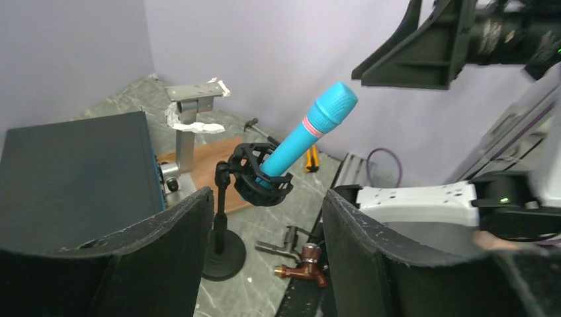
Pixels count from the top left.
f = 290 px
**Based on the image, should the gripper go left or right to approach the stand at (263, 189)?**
Left.

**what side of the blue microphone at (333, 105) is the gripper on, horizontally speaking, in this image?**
Left.

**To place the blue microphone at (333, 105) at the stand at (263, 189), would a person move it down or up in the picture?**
Down.

